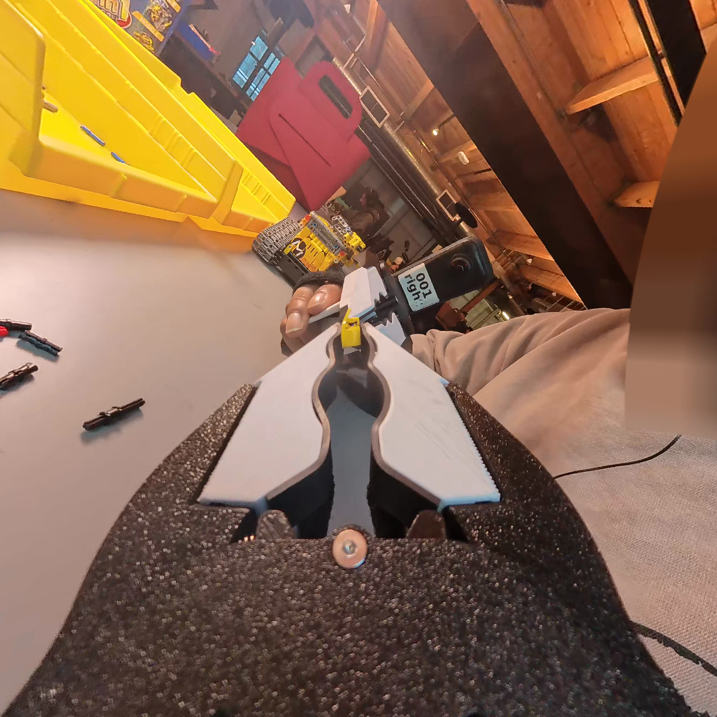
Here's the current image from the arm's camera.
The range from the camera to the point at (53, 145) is 19 centimetres.
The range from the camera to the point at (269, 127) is 87 centimetres.
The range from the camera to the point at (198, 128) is 35 centimetres.
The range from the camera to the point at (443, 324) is 406 centimetres.
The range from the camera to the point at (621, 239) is 374 centimetres.
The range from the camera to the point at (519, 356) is 40 centimetres.
